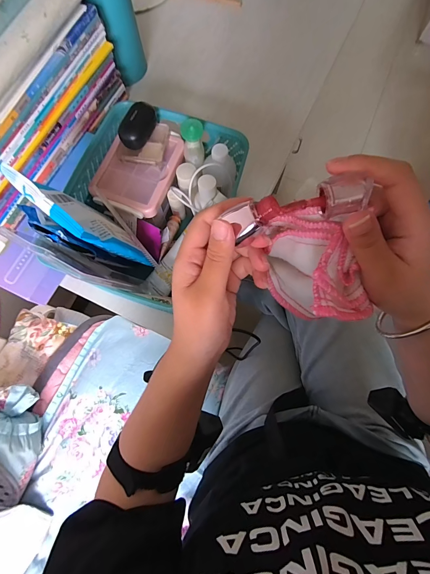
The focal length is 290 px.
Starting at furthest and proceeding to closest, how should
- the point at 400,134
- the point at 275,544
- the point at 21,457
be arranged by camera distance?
the point at 400,134
the point at 21,457
the point at 275,544

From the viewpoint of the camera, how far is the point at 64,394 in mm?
575

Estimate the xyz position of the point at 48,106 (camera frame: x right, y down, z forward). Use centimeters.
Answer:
(-21.2, -23.0, 37.3)

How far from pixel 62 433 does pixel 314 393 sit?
463 mm

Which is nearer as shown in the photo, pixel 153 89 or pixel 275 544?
pixel 275 544

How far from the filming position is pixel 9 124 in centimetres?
33.8

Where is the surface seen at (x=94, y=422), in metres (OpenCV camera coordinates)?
(-0.224, 0.252, 0.546)

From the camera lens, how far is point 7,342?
1.995 ft

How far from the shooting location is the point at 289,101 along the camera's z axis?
0.510 meters

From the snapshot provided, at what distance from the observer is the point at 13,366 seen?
23.47 inches

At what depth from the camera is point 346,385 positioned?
1.532 feet

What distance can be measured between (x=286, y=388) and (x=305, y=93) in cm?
51.4

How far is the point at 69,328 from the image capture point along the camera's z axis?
63.3cm

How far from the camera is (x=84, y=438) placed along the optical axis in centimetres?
54.1

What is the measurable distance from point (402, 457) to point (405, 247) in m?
0.375

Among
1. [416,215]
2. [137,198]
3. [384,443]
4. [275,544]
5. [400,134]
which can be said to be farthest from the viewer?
[400,134]

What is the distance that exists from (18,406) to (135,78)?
2.044 ft

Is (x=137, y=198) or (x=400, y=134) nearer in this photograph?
(x=137, y=198)

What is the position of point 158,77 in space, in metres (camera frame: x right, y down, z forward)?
(-0.102, -0.374, 0.526)

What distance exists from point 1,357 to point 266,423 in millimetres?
543

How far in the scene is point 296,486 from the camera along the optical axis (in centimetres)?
26.6

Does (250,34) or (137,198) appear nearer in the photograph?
(137,198)

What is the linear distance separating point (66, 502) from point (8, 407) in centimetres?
20.2
